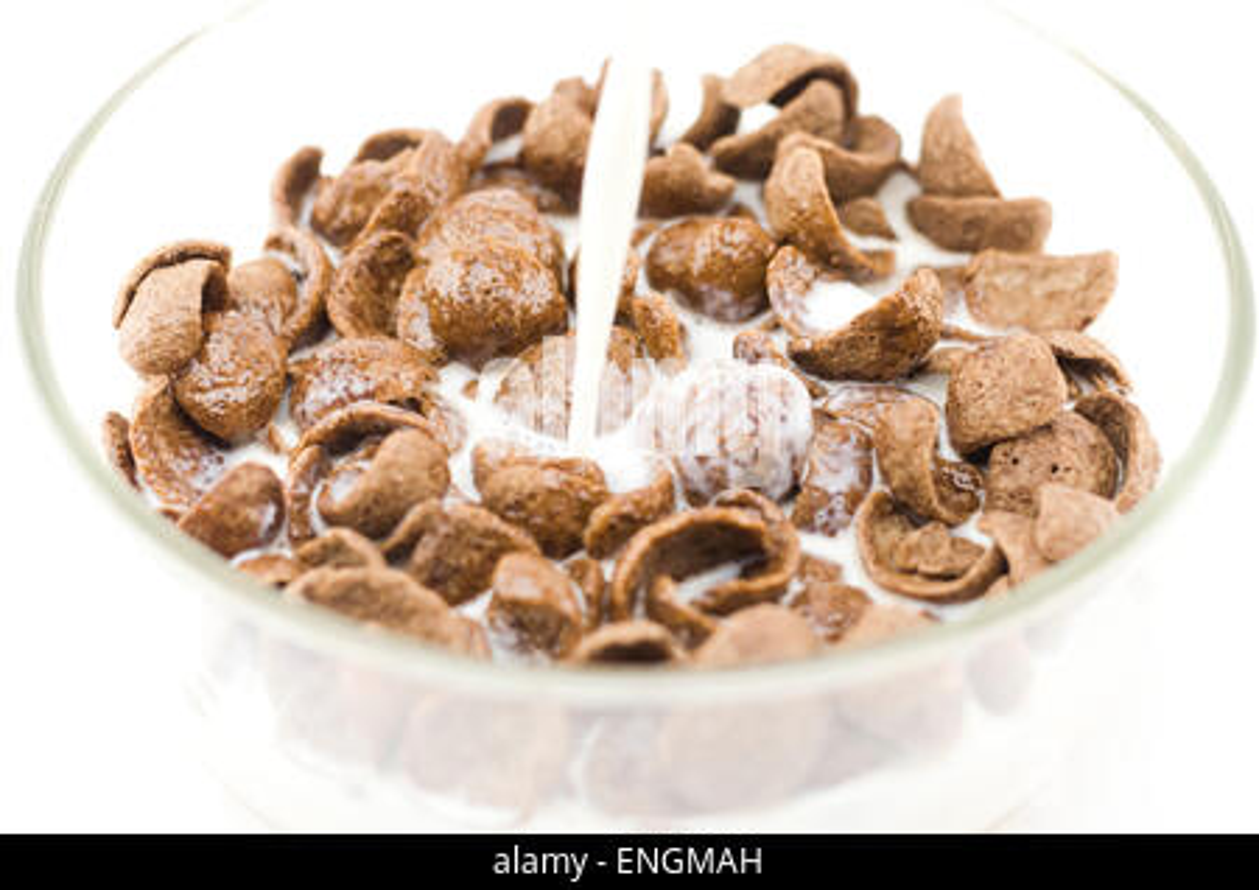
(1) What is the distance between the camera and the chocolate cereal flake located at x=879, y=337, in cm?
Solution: 30.1 centimetres from the camera.
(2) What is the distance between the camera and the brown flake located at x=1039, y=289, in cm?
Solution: 32.0 centimetres from the camera.
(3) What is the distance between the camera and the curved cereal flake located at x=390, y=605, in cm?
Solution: 26.0 centimetres from the camera.
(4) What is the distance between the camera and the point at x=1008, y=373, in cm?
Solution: 29.2 centimetres from the camera.
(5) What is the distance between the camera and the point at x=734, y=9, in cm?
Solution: 36.2 centimetres from the camera.
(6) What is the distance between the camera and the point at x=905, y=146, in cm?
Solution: 35.5 centimetres from the camera.
